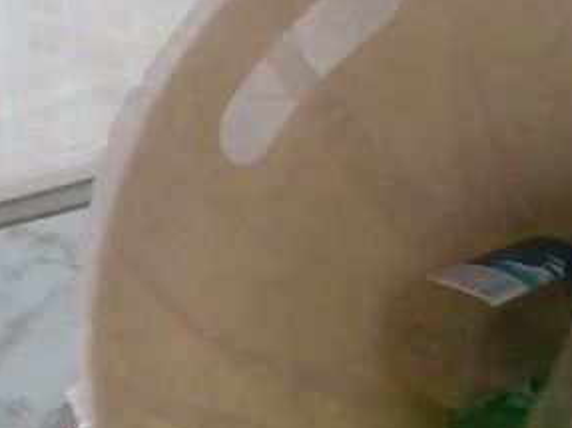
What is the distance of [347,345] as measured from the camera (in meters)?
0.338

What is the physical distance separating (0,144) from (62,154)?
0.052m

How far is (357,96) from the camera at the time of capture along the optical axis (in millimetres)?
302

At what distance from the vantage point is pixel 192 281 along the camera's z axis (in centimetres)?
26.0

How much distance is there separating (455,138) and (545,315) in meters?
0.096

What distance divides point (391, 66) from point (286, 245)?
0.080m

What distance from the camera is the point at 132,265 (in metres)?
0.239

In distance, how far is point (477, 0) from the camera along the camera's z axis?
0.945 feet

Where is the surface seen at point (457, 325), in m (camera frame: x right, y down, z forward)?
(0.076, 0.050, 0.348)

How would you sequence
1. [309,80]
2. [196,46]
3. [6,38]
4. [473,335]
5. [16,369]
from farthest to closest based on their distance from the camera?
[16,369], [6,38], [473,335], [309,80], [196,46]

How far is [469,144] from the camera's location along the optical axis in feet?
1.140

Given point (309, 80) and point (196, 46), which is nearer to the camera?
point (196, 46)

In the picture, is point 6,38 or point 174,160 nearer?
point 174,160

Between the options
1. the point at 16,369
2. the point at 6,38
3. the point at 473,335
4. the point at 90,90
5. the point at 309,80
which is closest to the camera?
the point at 309,80

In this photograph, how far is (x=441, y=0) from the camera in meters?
0.285

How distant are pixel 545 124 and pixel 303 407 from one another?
0.165 metres

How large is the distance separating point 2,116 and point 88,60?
11.9cm

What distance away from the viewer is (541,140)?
357mm

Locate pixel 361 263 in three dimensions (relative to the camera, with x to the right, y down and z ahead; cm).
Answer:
(3.3, 2.2, 34.2)

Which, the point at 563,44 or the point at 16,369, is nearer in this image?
the point at 563,44

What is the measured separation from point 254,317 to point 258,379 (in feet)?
0.072

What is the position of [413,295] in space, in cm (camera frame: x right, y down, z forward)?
(5.9, 3.8, 36.3)

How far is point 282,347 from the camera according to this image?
0.297 metres
